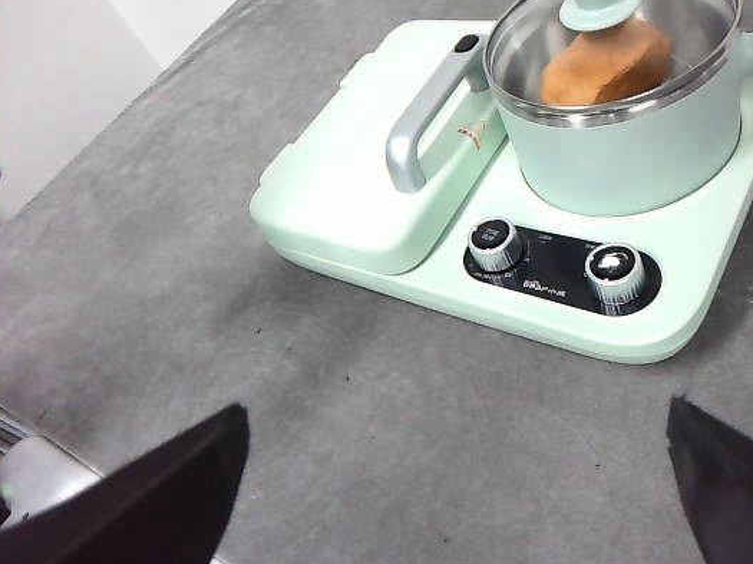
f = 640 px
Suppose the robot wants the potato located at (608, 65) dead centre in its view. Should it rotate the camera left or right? Right.
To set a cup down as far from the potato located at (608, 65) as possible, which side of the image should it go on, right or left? Left.
